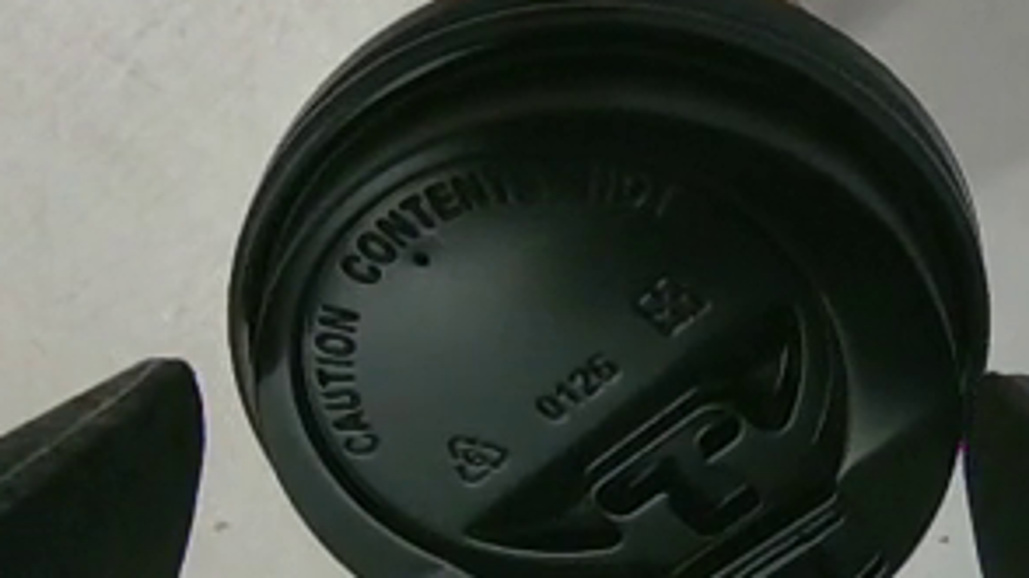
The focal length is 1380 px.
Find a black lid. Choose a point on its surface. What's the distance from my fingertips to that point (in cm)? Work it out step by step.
Where the fingertips would meet: pixel (578, 397), depth ≈ 14.9 cm
Black lid: pixel (607, 281), depth ≈ 14.4 cm
Forward = object depth - fingertip depth = 14.4 - 14.9 = -0.5 cm
Right of the fingertips ≈ 0.3 cm
Down from the fingertips ≈ -1.3 cm
Distance = sqrt(forward^2 + right^2 + down^2) = sqrt((-0.5)^2 + 0.3^2 + (-1.3)^2) = 1.4 cm
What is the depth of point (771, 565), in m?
0.159
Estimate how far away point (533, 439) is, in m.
0.155
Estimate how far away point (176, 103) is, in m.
0.247
